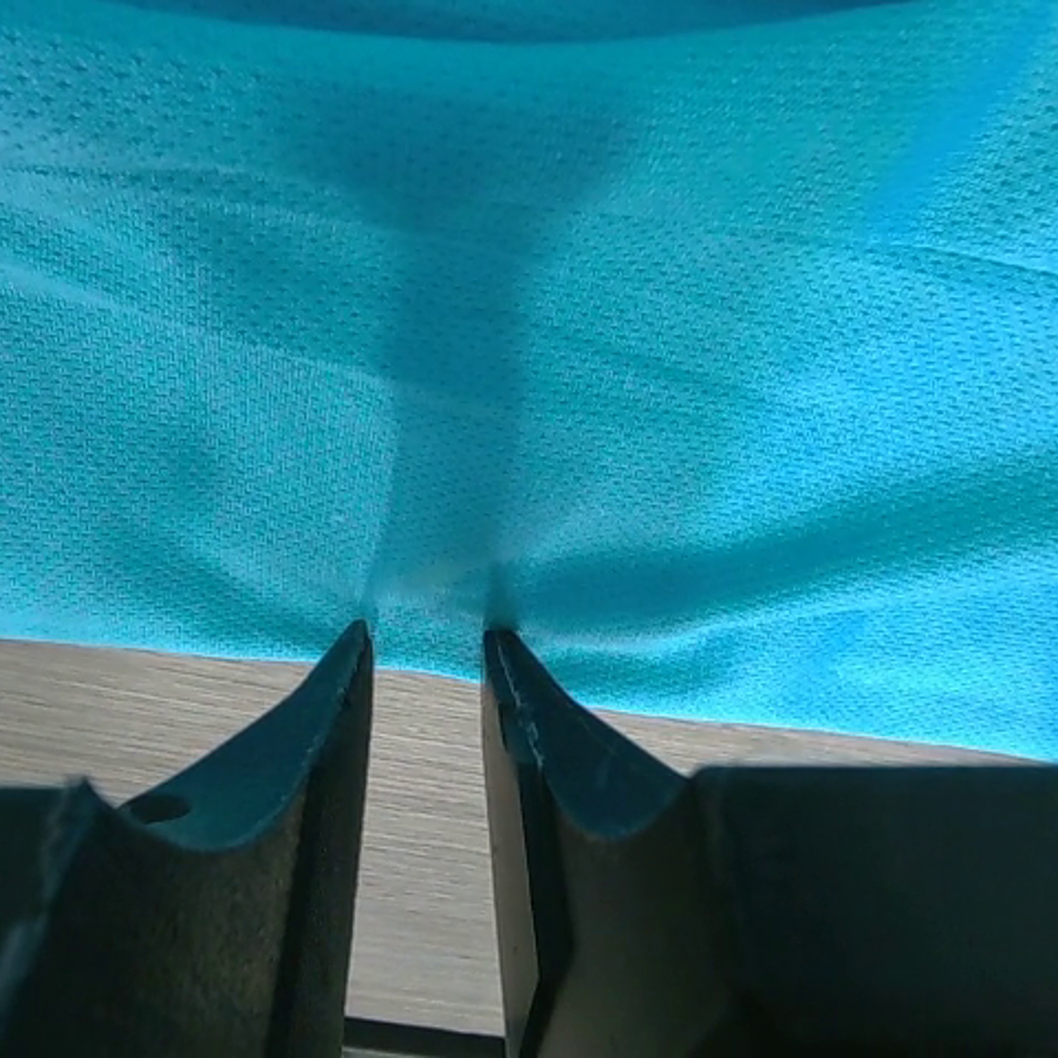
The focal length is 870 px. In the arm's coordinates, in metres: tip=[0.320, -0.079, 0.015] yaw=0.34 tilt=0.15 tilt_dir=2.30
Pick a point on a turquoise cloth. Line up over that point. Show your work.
Turquoise cloth: pixel (702, 342)
Where the gripper would land: (432, 639)
Error right in the image ≈ 0.034 m
Error up in the image ≈ 0.060 m
Image right, in the arm's axes = (cos(yaw), sin(yaw)) = (cos(0.34), sin(0.34)) = (0.943, 0.333)
Image up, in the arm's axes = (-sin(yaw), cos(yaw)) = (-0.333, 0.943)
Move = error right × image right + error up × image up = 0.034 × (0.943, 0.333) + 0.060 × (-0.333, 0.943) = (0.012, 0.068) m
Target = tip + move = (0.320, -0.079) + (0.012, 0.068) = (0.332, -0.011) m
Distance to move = √(0.012² + 0.068²) = 0.069 m
Already lined up (within 0.02 m)? 0.069 ≥ 0.02, so no
